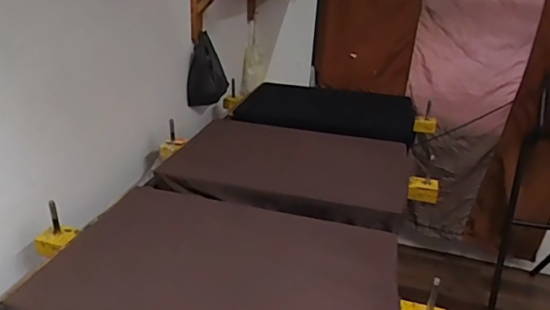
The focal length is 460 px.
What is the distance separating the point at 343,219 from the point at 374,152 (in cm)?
42.6

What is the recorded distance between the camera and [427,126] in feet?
5.162

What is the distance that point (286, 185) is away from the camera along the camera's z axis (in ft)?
5.251

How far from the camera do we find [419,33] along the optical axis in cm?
175.6

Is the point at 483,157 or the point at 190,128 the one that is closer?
the point at 190,128

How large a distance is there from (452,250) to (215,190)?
5.567ft

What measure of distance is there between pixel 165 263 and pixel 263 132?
66.6 cm

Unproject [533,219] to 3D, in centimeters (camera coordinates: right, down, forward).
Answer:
(122.7, 30.4, 216.3)

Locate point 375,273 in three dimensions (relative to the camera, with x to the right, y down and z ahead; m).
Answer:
(0.194, 0.228, 0.874)

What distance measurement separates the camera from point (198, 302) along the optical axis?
94.8 cm

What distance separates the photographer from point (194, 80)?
155.9 centimetres

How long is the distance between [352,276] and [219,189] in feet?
1.315

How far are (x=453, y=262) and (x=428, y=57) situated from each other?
1094mm

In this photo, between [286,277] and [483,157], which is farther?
[483,157]

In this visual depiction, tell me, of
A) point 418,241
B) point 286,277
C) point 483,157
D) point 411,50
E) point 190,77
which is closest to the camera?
point 286,277

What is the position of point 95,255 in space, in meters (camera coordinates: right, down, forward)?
(-0.363, 0.204, 0.922)

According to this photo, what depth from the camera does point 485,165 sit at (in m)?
2.079

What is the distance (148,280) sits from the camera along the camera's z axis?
95.1cm

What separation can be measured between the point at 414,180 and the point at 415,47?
788mm

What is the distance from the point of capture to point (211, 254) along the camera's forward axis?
964 mm

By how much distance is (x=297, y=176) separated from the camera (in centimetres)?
156.1

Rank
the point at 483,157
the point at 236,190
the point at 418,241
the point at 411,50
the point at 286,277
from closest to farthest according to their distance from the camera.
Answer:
the point at 286,277 < the point at 236,190 < the point at 411,50 < the point at 483,157 < the point at 418,241

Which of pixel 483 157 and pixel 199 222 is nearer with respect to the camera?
pixel 199 222
